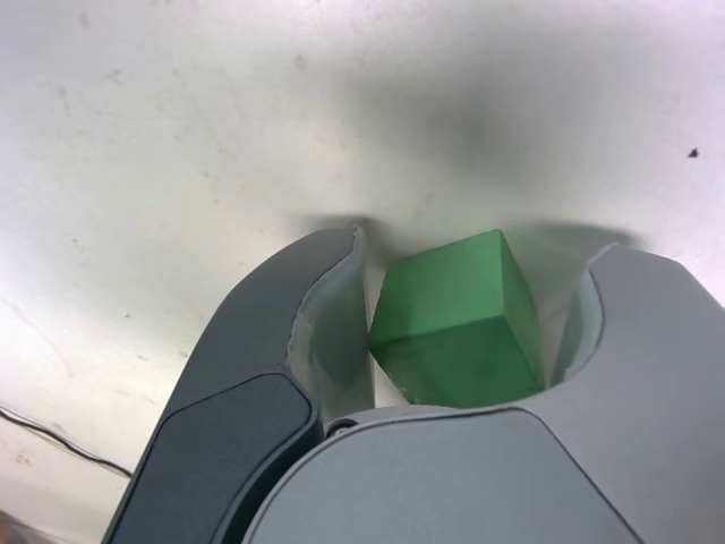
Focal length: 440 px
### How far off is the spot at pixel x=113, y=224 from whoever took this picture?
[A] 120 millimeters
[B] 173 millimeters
B

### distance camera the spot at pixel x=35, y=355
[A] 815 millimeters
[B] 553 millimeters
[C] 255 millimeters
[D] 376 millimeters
C

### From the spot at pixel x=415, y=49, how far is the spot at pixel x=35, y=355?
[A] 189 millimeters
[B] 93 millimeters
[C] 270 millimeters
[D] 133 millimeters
C

